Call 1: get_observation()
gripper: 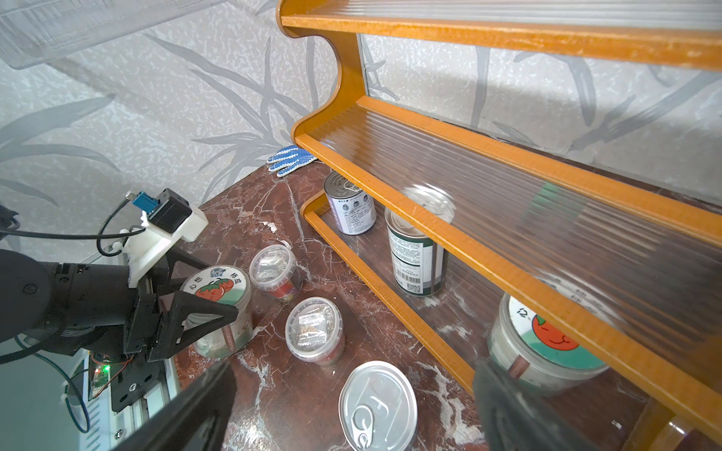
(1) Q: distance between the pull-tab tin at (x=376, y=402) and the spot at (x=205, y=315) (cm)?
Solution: 21.2 cm
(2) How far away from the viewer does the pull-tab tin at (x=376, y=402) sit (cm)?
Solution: 24.9 cm
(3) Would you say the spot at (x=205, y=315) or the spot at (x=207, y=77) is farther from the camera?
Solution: the spot at (x=207, y=77)
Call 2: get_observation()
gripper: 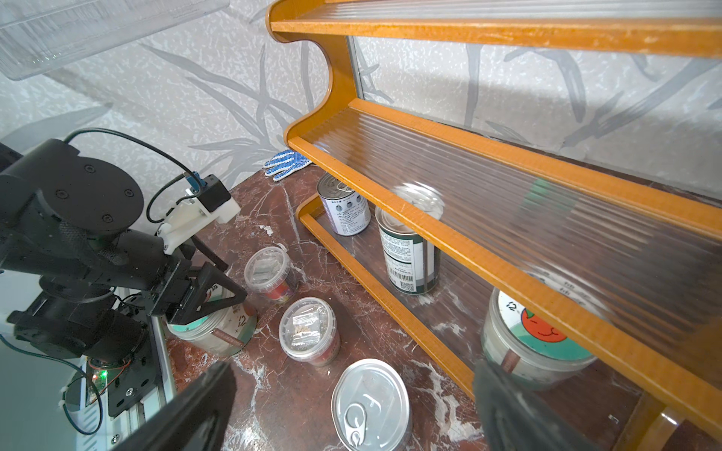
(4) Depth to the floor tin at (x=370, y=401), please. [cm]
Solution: 24.8 cm
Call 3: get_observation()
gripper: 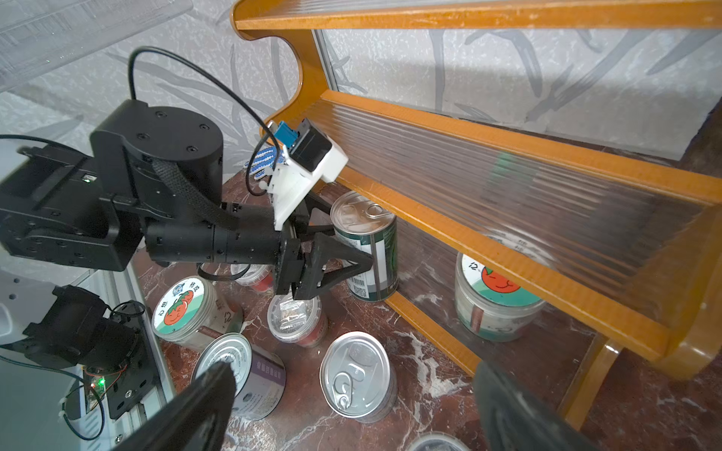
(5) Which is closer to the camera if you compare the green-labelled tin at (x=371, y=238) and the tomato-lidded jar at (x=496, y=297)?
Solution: the tomato-lidded jar
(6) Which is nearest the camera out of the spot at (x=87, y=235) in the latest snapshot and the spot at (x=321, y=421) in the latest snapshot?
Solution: the spot at (x=87, y=235) in the latest snapshot
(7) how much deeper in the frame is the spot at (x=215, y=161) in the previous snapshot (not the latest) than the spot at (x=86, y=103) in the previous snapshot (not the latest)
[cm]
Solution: 18.6 cm
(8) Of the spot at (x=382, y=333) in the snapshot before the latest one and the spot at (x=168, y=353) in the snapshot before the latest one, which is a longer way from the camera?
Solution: the spot at (x=168, y=353) in the snapshot before the latest one
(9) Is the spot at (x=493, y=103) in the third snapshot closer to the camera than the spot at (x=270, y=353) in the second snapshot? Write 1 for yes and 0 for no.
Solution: 0
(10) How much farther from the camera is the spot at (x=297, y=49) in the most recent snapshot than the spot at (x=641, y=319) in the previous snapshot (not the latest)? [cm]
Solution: 24.0 cm
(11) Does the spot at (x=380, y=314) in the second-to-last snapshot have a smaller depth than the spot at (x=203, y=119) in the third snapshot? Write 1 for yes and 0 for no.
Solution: 0
